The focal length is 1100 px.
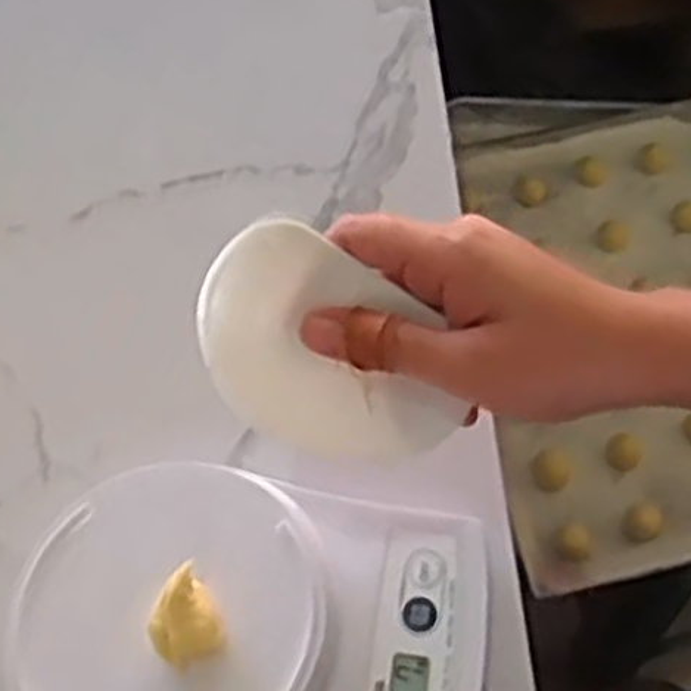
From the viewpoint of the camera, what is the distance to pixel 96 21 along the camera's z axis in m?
0.645

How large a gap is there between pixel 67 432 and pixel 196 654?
14.6 centimetres

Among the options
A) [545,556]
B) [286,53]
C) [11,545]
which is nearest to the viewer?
[11,545]

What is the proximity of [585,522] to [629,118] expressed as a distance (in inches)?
15.05

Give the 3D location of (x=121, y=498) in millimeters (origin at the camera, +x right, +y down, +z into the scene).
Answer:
(-93, 64, 474)

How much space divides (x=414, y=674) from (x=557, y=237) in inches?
21.46

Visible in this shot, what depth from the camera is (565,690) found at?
118.8 centimetres

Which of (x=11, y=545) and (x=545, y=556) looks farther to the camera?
(x=545, y=556)

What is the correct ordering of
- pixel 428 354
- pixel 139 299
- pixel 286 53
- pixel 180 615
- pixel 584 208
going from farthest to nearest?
pixel 584 208 → pixel 286 53 → pixel 139 299 → pixel 180 615 → pixel 428 354

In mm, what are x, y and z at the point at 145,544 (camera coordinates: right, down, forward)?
(-82, 81, 466)

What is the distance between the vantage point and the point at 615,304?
372 millimetres

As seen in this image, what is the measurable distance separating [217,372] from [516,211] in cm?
58.8

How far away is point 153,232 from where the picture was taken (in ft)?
1.900

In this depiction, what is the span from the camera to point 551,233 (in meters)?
0.925

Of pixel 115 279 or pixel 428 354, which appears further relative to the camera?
pixel 115 279

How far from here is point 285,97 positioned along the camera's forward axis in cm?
61.6

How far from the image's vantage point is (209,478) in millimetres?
477

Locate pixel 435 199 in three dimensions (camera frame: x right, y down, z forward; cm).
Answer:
(4.8, -7.7, 57.5)

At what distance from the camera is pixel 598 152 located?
954 mm

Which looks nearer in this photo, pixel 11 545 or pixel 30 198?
pixel 11 545

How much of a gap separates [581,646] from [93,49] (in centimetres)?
84.1

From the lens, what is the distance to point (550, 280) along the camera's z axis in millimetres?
367

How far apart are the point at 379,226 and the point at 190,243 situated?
21.9 centimetres
